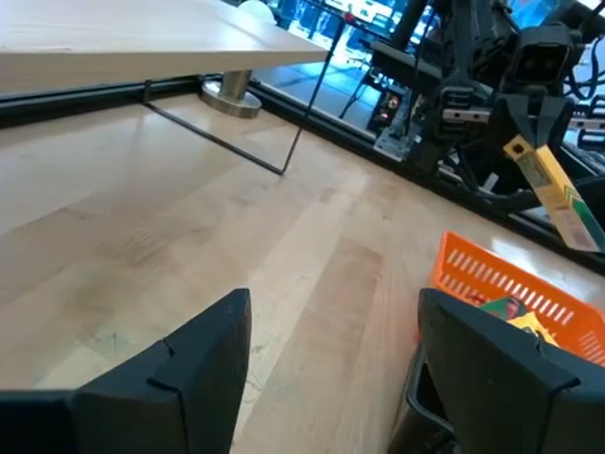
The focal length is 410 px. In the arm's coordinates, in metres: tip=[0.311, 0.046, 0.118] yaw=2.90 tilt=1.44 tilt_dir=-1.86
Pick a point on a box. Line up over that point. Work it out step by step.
Box: pixel (557, 196)
Where the gripper would land: below the picture
Gap right in the picture ~ 0.227 m
Gap up in the picture ~ 0.241 m
Picture right, in the arm's axes = (cos(yaw), sin(yaw)) = (cos(2.90), sin(2.90)) = (-0.971, 0.239)
Picture up, in the arm's axes = (-sin(yaw), cos(yaw)) = (-0.239, -0.971)
Move = gap right * picture right + gap up * picture up = 0.227 * (-0.971, 0.239) + 0.241 * (-0.239, -0.971) = (-0.278, -0.180) m
Target = tip + move = (0.311, 0.046) + (-0.278, -0.180) = (0.033, -0.134) m
Distance to move = sqrt((-0.278)**2 + (-0.180)**2) = 0.331 m
Lined up to begin with (within 0.02 m)? 0.331 >= 0.02, so no
